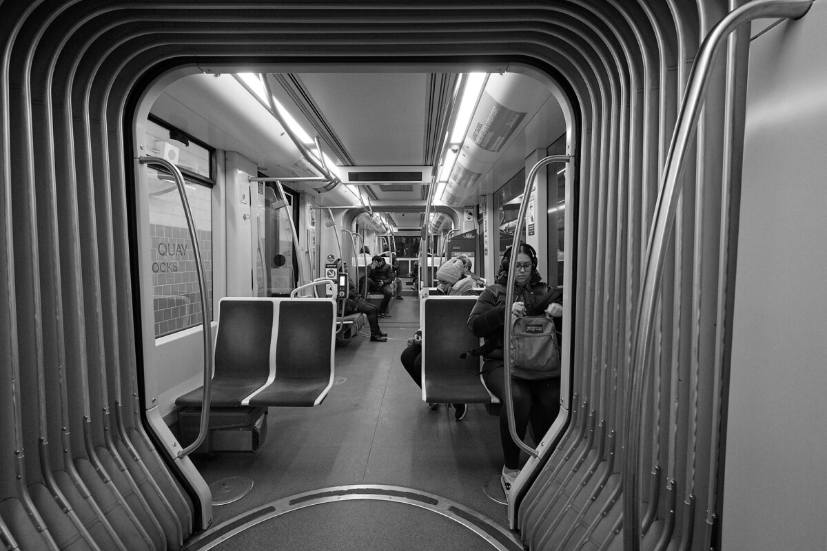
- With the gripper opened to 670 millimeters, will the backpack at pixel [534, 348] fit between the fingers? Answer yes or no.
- Yes.
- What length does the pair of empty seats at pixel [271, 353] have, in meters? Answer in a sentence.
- At full length, the pair of empty seats at pixel [271, 353] measures close to 1.045 meters.
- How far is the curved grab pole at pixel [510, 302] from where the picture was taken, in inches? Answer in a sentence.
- The curved grab pole at pixel [510, 302] has a depth from the camera of 69.2 inches.
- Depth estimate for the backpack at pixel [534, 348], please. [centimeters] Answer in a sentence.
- The distance between the lens and the backpack at pixel [534, 348] is 215.0 centimeters.
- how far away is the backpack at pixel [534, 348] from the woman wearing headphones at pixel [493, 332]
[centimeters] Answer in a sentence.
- Measured point to point, the woman wearing headphones at pixel [493, 332] and the backpack at pixel [534, 348] are 27.7 centimeters apart.
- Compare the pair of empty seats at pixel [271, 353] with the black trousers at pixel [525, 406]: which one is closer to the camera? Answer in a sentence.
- Out of the pair of empty seats at pixel [271, 353] and the black trousers at pixel [525, 406], closest to the camera is the black trousers.
